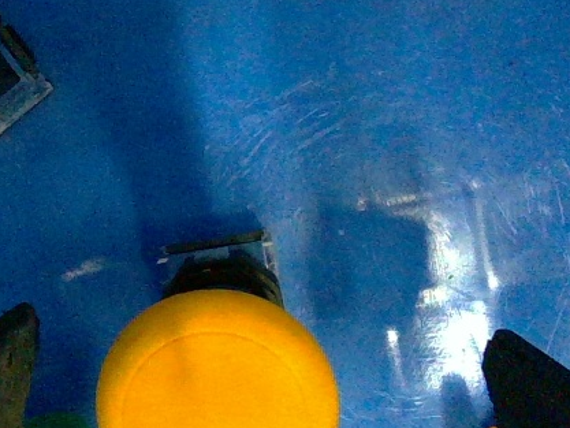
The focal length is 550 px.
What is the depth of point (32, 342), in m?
0.096
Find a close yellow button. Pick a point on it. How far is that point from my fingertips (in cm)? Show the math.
Where the fingertips would meet: pixel (256, 328), depth ~ 10.2 cm
Close yellow button: pixel (219, 399), depth ~ 8.0 cm
Forward = object depth - fingertip depth = 8.0 - 10.2 = -2.2 cm
Right of the fingertips ~ -0.7 cm
Down from the fingertips ~ 0.6 cm
Distance = sqrt(forward**2 + right**2 + down**2) = sqrt((-2.2)**2 + (-0.7)**2 + 0.6**2) = 2.4 cm
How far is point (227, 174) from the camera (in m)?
0.150
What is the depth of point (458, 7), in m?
0.141
